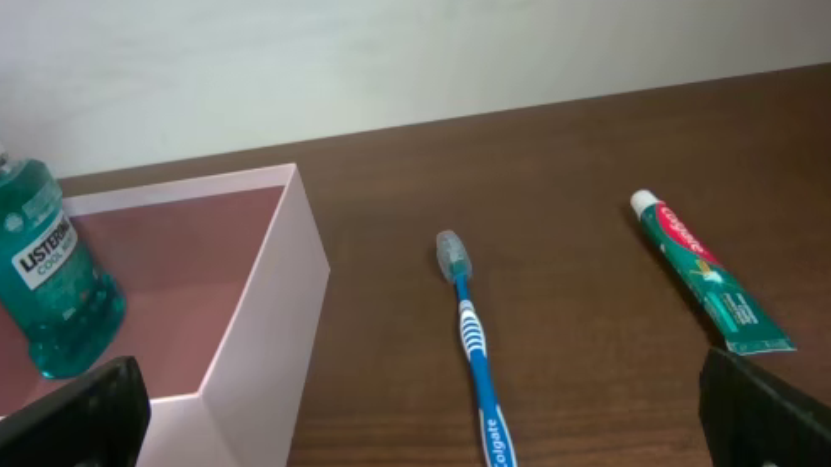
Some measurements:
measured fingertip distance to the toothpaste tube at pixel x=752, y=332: 0.263 m
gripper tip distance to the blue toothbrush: 0.273 m
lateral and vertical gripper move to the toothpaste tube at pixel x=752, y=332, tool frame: right 0.178 m, then down 0.116 m
